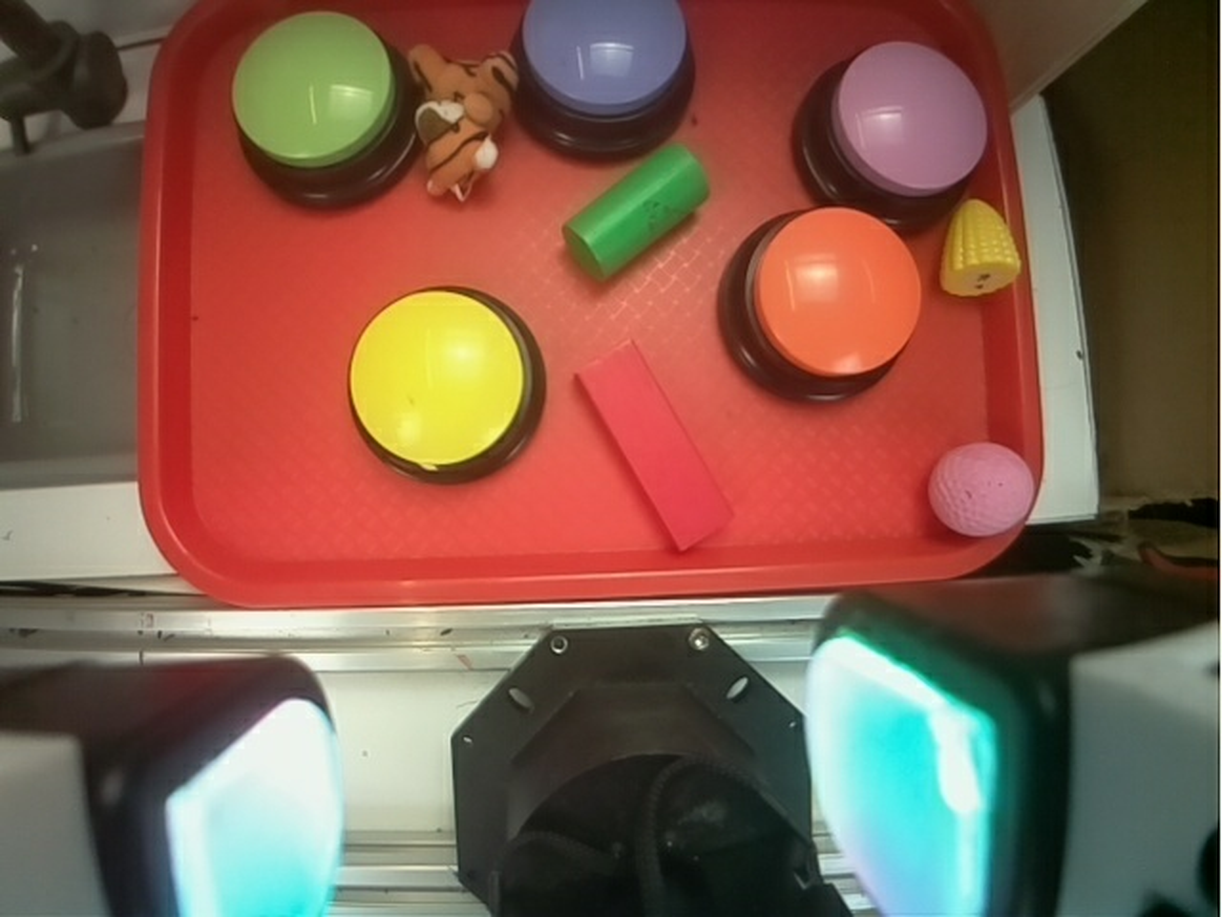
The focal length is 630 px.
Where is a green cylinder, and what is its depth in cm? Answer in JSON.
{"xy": [634, 211], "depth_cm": 26.6}
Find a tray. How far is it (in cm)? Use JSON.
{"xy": [210, 518], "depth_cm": 28.6}
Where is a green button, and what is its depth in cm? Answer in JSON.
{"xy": [316, 92], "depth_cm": 26.1}
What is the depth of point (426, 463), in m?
0.262
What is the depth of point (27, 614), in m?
0.286
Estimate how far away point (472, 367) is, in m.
0.257
